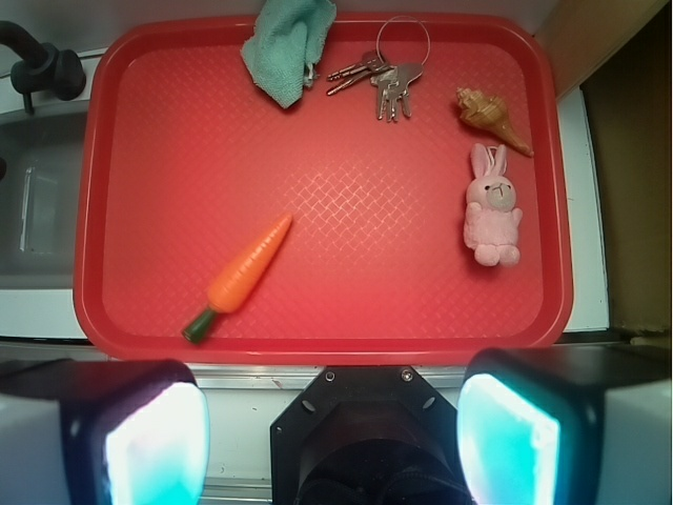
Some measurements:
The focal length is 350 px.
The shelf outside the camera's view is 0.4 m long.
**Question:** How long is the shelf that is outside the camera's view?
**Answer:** The shelf is 0.4 m long.

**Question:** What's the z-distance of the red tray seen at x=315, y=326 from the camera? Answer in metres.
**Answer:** 0.293 meters

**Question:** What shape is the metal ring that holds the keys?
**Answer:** The key ring is round, like a thin circle.

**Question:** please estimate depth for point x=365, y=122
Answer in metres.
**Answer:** 0.306 meters

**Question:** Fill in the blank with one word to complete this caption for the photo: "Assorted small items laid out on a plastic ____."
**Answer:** Tray

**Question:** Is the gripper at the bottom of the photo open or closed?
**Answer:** The gripper is open, with a wide gap between its two fingers.

